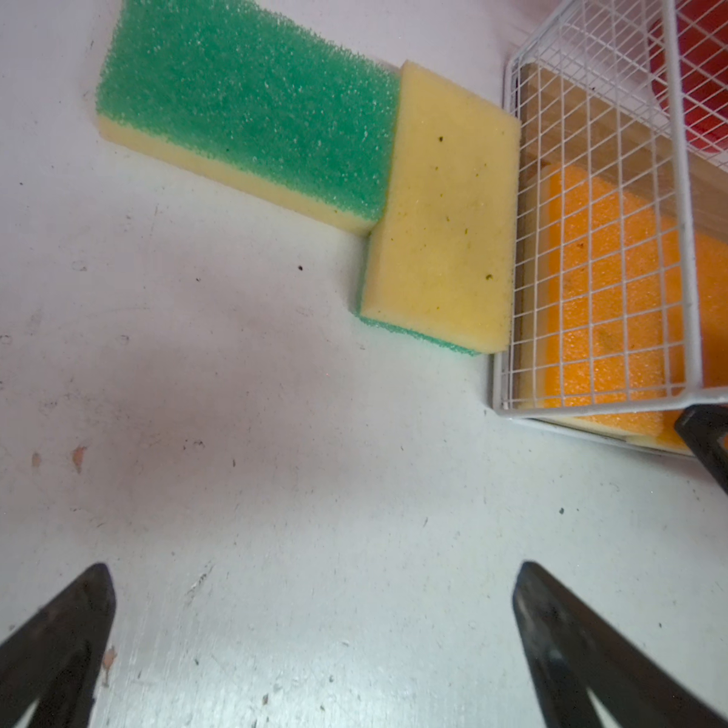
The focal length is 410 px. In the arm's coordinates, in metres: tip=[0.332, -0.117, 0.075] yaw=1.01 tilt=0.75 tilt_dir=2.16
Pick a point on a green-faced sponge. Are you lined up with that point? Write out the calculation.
Green-faced sponge: pixel (250, 107)
Going straight down, the gripper lands at: (247, 537)
Gap right in the image ≈ -0.009 m
Gap up in the image ≈ 0.153 m
Image right, in the arm's axes = (cos(yaw), sin(yaw)) = (cos(1.01), sin(1.01)) = (0.532, 0.847)
Image up, in the arm's axes = (-sin(yaw), cos(yaw)) = (-0.847, 0.532)
Move = gap right × image right + gap up × image up = -0.009 × (0.532, 0.847) + 0.153 × (-0.847, 0.532) = (-0.134, 0.074) m
Target = tip + move = (0.332, -0.117) + (-0.134, 0.074) = (0.198, -0.043) m
Length of the move = √((-0.134)² + 0.074²) = 0.153 m
Lined up (within 0.02 m)? 0.153 ≥ 0.02, so no
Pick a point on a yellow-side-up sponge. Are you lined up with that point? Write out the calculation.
Yellow-side-up sponge: pixel (444, 208)
Going straight down, the gripper lands at: (247, 537)
Gap right in the image ≈ 0.080 m
Gap up in the image ≈ 0.130 m
Image right, in the arm's axes = (cos(yaw), sin(yaw)) = (cos(1.01), sin(1.01)) = (0.532, 0.847)
Image up, in the arm's axes = (-sin(yaw), cos(yaw)) = (-0.847, 0.532)
Move = gap right × image right + gap up × image up = 0.080 × (0.532, 0.847) + 0.130 × (-0.847, 0.532) = (-0.068, 0.137) m
Target = tip + move = (0.332, -0.117) + (-0.068, 0.137) = (0.264, 0.020) m
Length of the move = √((-0.068)² + 0.137²) = 0.153 m
Lined up (within 0.02 m)? 0.153 ≥ 0.02, so no
